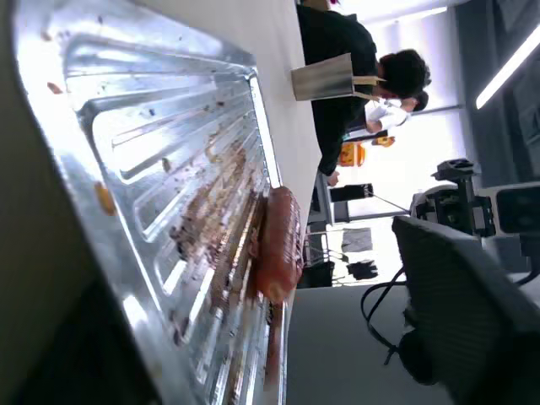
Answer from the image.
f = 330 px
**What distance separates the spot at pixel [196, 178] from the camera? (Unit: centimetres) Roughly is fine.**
11 cm

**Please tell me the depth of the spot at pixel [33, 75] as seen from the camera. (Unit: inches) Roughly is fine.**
2 in

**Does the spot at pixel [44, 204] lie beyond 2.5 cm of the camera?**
Yes

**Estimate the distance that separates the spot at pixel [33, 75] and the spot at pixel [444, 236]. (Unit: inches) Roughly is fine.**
3 in

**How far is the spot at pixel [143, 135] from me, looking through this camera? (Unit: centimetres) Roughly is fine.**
8 cm

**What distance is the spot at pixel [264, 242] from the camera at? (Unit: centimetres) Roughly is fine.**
16 cm

